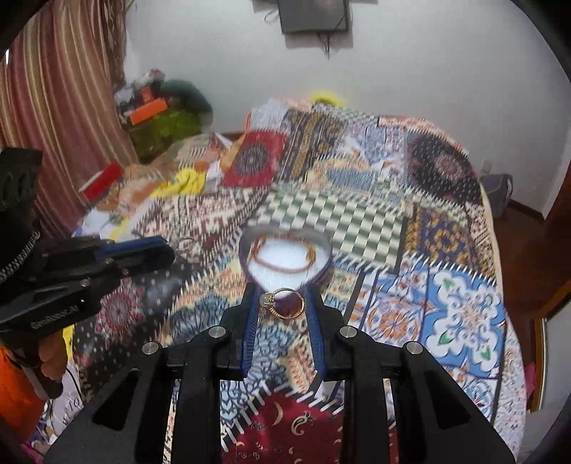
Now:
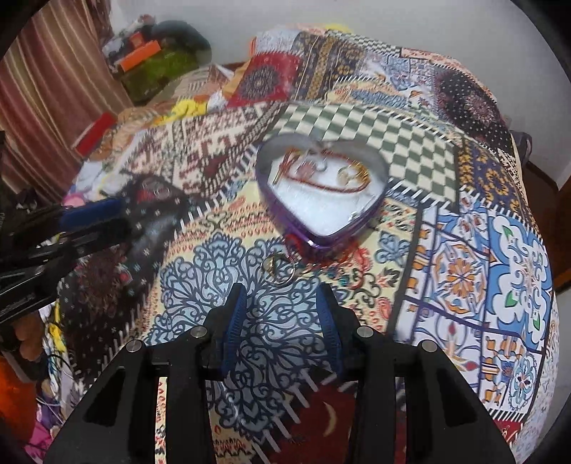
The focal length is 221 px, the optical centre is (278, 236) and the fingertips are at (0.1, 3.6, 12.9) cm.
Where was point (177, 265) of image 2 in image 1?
[183, 311]
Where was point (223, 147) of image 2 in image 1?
[218, 226]
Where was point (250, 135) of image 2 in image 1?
[238, 218]
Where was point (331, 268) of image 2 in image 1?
[287, 319]
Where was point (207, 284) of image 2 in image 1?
[203, 326]
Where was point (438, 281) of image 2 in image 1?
[370, 328]
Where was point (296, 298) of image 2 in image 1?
[261, 337]
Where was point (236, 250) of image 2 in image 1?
[223, 305]
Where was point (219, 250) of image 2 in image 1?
[212, 304]
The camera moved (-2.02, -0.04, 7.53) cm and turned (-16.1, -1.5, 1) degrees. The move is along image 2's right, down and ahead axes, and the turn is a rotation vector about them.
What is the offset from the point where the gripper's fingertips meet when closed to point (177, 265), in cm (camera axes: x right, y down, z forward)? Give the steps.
In image 1: (183, 311)
Lens distortion: too large to triangulate
Estimated depth ≈ 14.4 cm
Right of the camera ≈ -7.1 cm
Down from the camera ≈ 2.0 cm
Offset = (right, down, depth) − fingertips = (-7.1, 2.0, 14.4) − (0.1, 3.6, 12.9) = (-7.2, -1.6, 1.5) cm
Between the fingers? no
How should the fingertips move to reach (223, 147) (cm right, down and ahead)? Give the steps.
In image 1: (218, 226)
Lens distortion: too large to triangulate
Estimated depth ≈ 23.0 cm
Right of the camera ≈ -6.1 cm
Down from the camera ≈ -10.1 cm
Offset = (right, down, depth) − fingertips = (-6.1, -10.1, 23.0) − (0.1, 3.6, 12.9) = (-6.2, -13.7, 10.1) cm
Between the fingers? no
